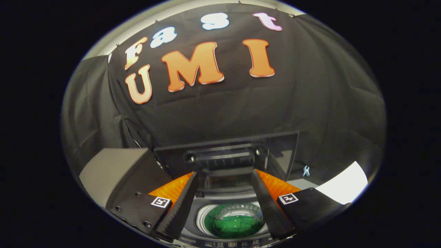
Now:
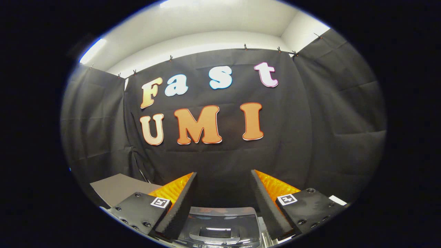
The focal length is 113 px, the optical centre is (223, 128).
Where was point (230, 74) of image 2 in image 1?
[226, 18]
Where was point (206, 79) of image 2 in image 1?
[198, 24]
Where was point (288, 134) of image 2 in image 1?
[302, 75]
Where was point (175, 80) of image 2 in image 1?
[161, 33]
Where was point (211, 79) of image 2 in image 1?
[203, 23]
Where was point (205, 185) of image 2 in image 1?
[210, 140]
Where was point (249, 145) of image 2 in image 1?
[259, 83]
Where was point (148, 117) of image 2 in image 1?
[133, 75]
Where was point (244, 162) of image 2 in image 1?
[254, 105]
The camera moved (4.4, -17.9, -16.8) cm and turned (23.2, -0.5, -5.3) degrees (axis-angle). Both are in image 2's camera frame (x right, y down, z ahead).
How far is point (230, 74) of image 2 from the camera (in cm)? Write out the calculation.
Match in image 1: (226, 18)
Lens distortion: too large to triangulate
Depth ≈ 91.0 cm
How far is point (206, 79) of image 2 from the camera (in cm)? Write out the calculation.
Match in image 1: (198, 24)
Lens distortion: too large to triangulate
Depth ≈ 93.1 cm
